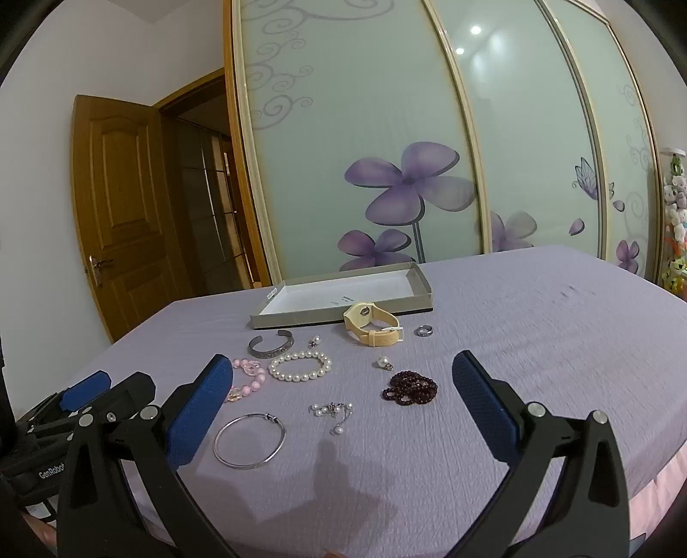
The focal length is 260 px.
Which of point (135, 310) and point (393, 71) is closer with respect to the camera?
point (393, 71)

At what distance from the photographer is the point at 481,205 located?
0.866m

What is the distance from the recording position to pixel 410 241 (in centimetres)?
94.1

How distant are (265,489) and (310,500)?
0.123 ft

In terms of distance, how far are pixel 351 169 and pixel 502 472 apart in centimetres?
91.9

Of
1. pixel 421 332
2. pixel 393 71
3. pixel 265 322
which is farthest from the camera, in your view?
pixel 393 71

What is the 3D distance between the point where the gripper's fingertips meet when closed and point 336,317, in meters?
0.272

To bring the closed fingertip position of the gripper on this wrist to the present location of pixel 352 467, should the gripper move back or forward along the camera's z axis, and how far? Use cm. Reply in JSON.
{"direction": "forward", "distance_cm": 3.3}

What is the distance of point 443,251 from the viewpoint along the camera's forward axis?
0.942 meters

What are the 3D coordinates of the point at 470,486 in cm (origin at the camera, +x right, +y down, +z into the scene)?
(8.6, 14.0, 12.1)

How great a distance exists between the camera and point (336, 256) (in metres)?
0.979

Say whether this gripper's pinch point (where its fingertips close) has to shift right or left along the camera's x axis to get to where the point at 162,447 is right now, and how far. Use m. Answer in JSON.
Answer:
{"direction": "left", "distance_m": 0.053}

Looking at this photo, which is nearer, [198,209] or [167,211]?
[167,211]

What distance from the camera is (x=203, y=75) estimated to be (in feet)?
4.096

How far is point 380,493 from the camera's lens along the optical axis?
0.444 feet

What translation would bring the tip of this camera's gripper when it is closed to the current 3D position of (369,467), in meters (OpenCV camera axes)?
(0.018, 0.104, 0.030)

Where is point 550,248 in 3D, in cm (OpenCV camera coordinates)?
(55.8, -8.2, 54.7)

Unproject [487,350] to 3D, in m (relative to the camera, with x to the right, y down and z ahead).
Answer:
(0.164, 0.081, 0.262)

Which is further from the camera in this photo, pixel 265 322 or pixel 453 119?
pixel 453 119

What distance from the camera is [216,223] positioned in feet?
7.995

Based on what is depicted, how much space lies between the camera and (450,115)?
2.555ft

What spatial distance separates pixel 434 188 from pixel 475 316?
0.671m

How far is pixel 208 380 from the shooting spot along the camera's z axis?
8.3cm

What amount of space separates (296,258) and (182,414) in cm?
94.5

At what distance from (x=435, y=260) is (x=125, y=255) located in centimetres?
162.8

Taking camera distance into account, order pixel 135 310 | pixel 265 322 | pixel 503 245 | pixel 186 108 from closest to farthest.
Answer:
pixel 265 322
pixel 503 245
pixel 135 310
pixel 186 108

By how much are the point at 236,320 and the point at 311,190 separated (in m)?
0.590
